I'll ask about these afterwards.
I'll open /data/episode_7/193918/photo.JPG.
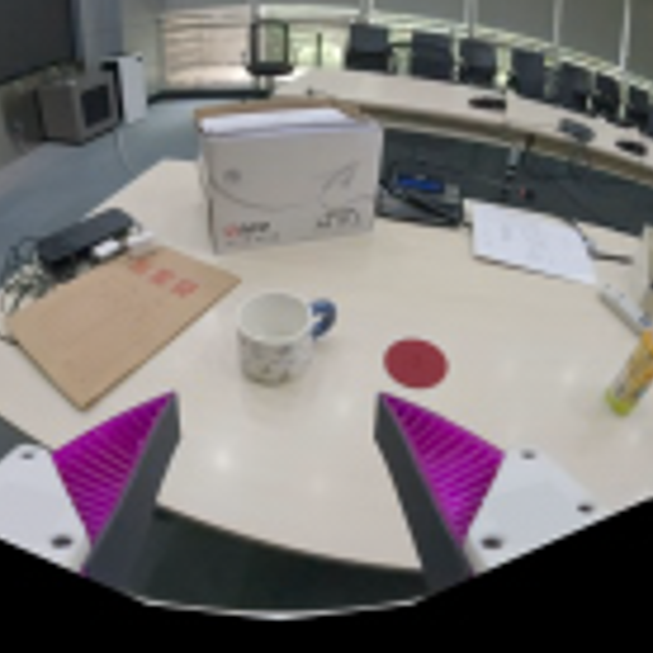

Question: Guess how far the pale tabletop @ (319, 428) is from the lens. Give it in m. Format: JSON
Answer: {"value_m": 0.49}

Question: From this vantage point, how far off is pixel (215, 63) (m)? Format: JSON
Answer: {"value_m": 4.39}

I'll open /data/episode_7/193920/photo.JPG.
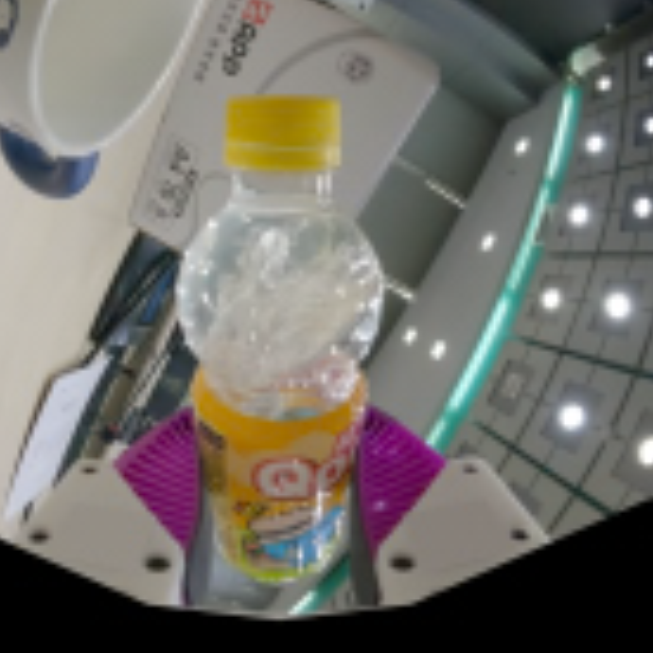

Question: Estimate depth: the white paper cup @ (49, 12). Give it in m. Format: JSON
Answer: {"value_m": 0.05}

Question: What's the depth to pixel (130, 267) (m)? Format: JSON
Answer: {"value_m": 0.52}

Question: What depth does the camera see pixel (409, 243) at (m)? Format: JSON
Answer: {"value_m": 5.31}

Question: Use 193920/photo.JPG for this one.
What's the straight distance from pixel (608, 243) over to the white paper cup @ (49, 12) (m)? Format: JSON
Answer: {"value_m": 3.22}

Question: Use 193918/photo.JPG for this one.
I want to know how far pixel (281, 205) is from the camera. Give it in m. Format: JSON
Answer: {"value_m": 0.70}

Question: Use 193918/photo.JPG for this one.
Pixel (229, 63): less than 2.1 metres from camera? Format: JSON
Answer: {"value": false}

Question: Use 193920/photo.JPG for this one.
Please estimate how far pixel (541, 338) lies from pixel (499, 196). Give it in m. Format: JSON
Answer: {"value_m": 2.20}

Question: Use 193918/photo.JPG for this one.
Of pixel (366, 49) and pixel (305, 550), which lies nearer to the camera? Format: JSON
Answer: {"value": "pixel (305, 550)"}

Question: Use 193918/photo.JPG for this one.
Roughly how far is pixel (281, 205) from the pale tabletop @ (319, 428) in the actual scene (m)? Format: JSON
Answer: {"value_m": 0.40}

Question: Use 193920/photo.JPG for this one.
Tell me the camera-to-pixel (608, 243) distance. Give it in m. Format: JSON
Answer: {"value_m": 2.44}

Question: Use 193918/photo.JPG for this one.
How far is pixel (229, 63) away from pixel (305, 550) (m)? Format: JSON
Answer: {"value_m": 5.49}

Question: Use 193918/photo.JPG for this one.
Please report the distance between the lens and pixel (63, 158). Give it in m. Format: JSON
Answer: {"value_m": 2.95}

